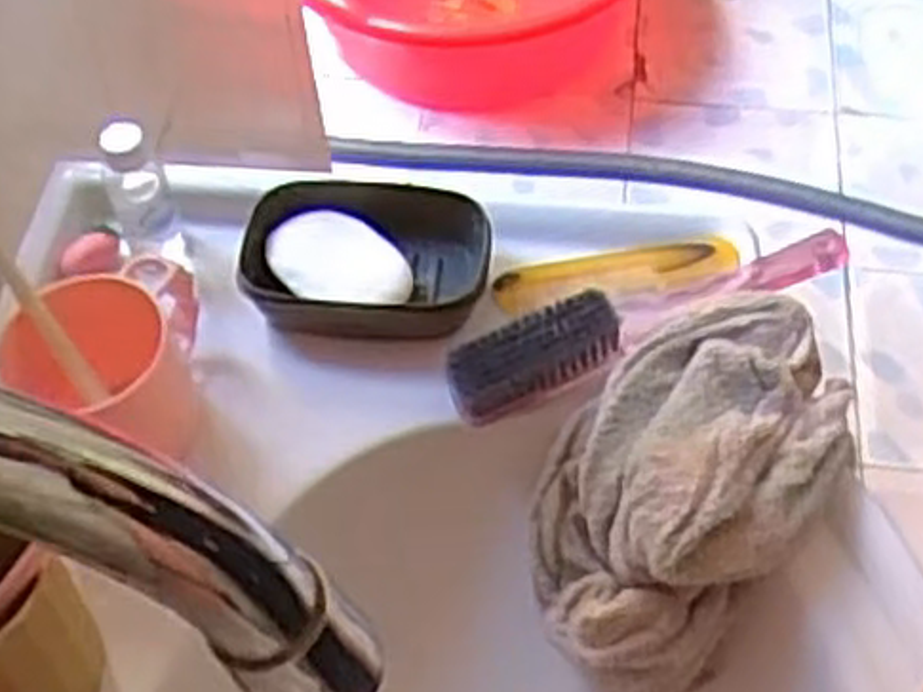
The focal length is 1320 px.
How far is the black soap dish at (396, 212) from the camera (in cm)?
72.0
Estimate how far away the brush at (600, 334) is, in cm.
70.6
